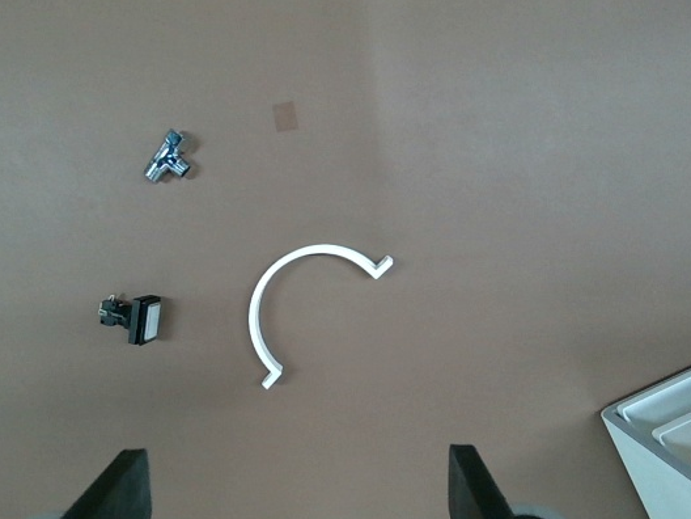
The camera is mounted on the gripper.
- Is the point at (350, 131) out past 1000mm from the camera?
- no
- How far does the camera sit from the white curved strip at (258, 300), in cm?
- 55.0cm
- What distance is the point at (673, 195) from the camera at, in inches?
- 22.4in
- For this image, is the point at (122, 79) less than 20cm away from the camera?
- no
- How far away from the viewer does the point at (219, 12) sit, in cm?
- 53.4cm
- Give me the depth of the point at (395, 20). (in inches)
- 21.3in
